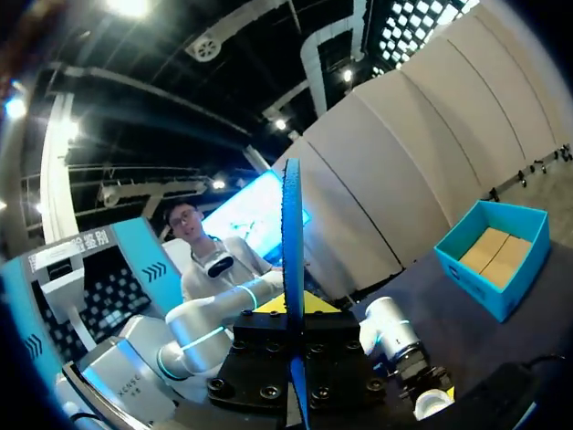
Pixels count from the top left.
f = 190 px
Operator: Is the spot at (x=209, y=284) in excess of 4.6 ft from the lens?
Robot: no
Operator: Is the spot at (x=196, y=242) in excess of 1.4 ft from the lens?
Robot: yes
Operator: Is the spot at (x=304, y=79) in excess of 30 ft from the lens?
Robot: no
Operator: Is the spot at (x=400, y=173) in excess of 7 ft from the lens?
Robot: no
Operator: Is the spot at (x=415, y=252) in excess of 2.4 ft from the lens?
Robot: yes
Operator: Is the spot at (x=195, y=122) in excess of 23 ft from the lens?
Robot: no
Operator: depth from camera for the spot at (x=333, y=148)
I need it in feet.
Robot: 5.6 ft
